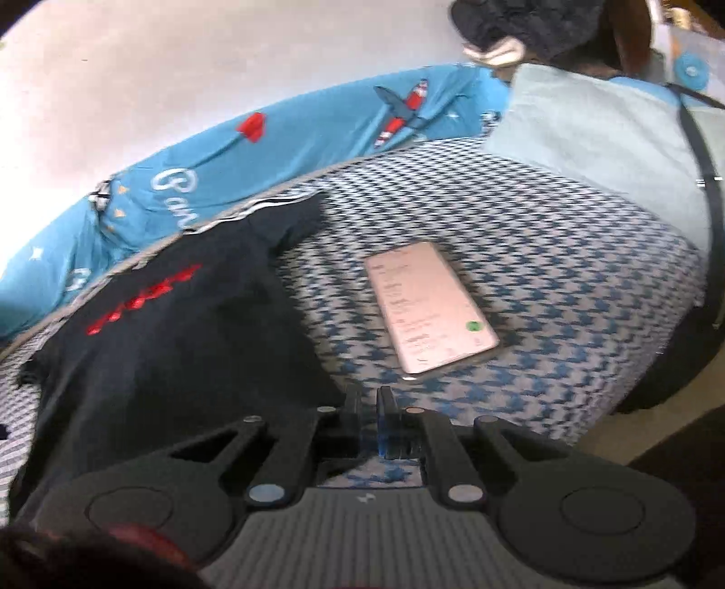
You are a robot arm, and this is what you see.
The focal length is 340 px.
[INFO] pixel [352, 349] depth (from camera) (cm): 27.1
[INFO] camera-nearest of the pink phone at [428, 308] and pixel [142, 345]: pink phone at [428, 308]
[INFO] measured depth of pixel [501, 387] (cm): 22.3
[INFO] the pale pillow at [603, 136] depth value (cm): 33.9
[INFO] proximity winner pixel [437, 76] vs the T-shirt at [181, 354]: T-shirt at [181, 354]
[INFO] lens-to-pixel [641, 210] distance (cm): 32.1
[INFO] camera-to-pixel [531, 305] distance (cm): 26.8
